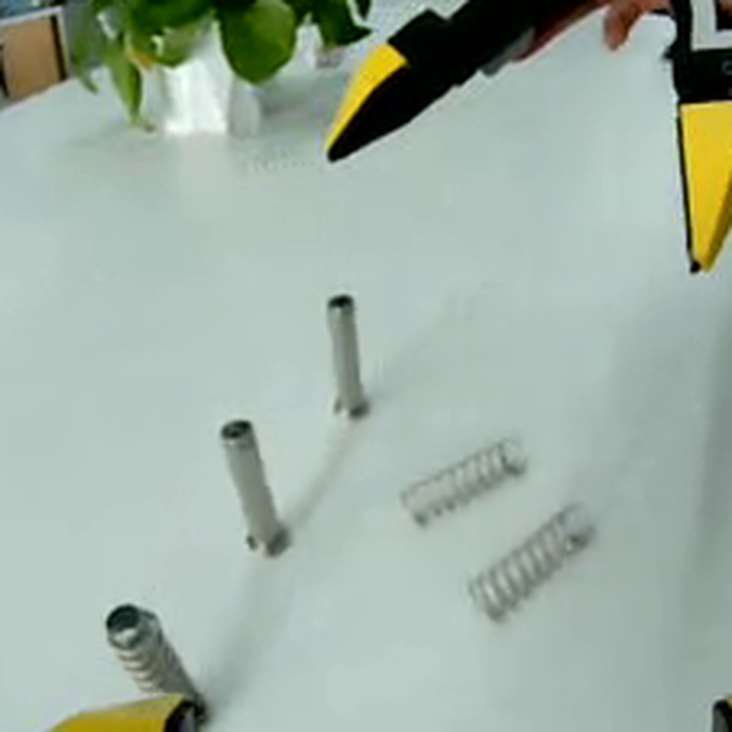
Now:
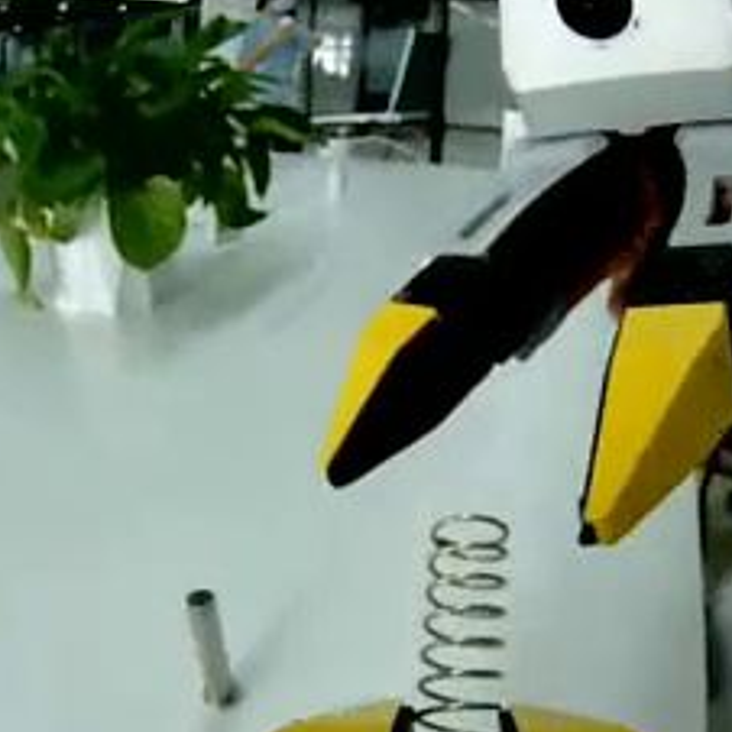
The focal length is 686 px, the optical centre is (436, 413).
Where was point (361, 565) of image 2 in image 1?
[478, 310]
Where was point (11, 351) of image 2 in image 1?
[122, 171]
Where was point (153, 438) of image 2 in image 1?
[276, 221]
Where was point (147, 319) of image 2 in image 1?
[257, 133]
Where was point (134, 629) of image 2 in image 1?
[267, 366]
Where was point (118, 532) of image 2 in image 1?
[247, 294]
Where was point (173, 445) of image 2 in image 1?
[295, 225]
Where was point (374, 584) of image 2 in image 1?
[490, 324]
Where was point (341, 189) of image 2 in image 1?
hidden
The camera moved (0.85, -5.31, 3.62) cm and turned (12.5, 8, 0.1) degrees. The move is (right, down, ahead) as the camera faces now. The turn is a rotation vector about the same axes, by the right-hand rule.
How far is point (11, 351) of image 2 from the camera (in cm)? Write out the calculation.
Match in image 1: (122, 171)
Lens distortion: too large to triangulate
Estimated depth ≈ 55.5 cm
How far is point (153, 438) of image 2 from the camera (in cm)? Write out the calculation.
Match in image 1: (276, 221)
Lens distortion: too large to triangulate
Estimated depth ≈ 44.4 cm
